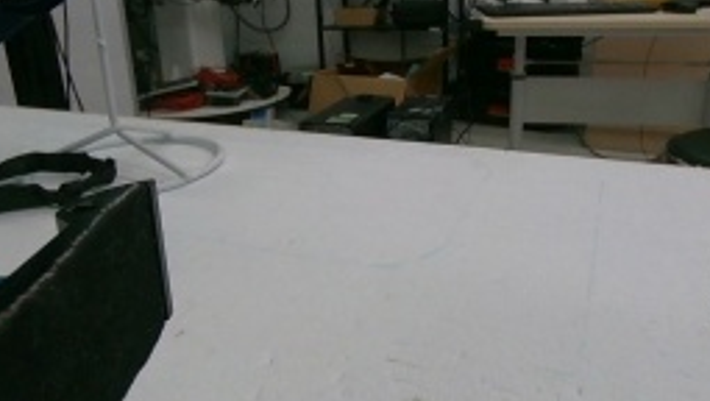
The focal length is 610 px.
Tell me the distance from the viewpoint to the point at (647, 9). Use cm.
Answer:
About 145.8 centimetres.
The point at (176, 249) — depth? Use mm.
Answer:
That's 315 millimetres.
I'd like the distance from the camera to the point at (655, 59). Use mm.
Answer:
2296 millimetres, roughly.
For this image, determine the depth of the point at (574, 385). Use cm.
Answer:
It's roughly 20.3 centimetres from the lens.
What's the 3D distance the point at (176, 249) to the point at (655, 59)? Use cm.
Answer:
About 242.0 centimetres apart.
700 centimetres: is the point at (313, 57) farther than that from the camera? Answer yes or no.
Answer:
no
